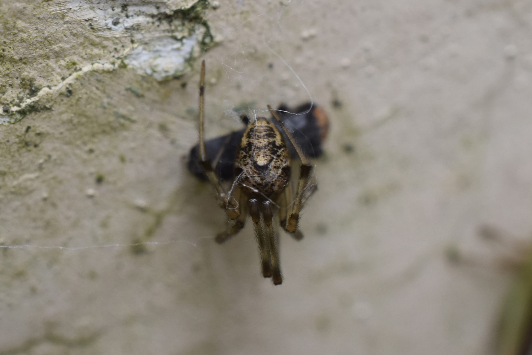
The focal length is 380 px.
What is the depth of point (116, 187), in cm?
2.1
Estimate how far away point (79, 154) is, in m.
0.020
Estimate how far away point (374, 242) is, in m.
0.025
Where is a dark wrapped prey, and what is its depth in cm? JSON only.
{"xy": [292, 121], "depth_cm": 2.0}
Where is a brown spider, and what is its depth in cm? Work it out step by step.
Pixel: (261, 185)
Endpoints: (204, 60), (282, 281)
Apparent size = sqrt((282 - 204)**2 + (281 - 60)**2) = 234 px
Physical size ~ 1.1 cm
Depth = focal length * physical size / apparent size = 380 * 1.1 / 234 = 1.8 cm
